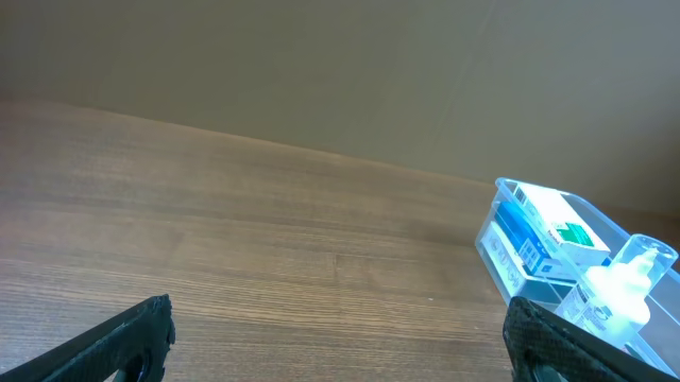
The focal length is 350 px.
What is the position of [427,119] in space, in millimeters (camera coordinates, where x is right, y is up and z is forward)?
(153, 129, 610)

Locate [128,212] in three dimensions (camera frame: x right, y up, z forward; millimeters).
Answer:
(-227, -22, 364)

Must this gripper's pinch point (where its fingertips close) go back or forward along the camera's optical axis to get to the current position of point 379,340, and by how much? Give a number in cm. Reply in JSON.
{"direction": "forward", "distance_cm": 21.0}

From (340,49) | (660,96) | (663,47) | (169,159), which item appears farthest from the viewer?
(660,96)

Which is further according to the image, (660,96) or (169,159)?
(660,96)

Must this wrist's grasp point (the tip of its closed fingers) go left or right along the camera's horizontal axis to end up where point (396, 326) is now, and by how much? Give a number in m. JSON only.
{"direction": "right", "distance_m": 0.053}

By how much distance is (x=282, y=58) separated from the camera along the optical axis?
53.7 centimetres

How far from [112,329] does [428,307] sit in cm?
32.9

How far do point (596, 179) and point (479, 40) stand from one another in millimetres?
414

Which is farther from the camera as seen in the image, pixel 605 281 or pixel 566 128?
pixel 566 128

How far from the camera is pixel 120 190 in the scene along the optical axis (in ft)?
1.286

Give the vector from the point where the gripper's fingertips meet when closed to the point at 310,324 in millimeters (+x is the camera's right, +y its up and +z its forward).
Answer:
(-26, -82, 207)

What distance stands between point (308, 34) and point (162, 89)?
0.817ft

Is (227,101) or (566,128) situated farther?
(566,128)

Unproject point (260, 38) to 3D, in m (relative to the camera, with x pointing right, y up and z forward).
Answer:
(-0.121, 0.232, 0.519)

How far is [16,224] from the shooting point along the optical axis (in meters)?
0.314

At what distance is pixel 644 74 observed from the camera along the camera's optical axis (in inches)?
23.58

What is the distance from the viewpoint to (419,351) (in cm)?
30.5

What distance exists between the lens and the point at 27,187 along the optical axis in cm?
35.8

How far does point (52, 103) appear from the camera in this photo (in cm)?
52.5

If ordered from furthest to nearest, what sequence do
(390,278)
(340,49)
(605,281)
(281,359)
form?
(340,49) > (390,278) > (605,281) > (281,359)

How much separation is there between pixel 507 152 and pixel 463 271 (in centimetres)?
33.8

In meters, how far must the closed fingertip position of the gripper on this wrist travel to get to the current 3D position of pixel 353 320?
0.238

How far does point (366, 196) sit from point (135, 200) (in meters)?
0.302

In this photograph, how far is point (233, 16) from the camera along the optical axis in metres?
0.501

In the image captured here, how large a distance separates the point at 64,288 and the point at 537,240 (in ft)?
1.472

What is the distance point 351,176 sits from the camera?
22.35 inches
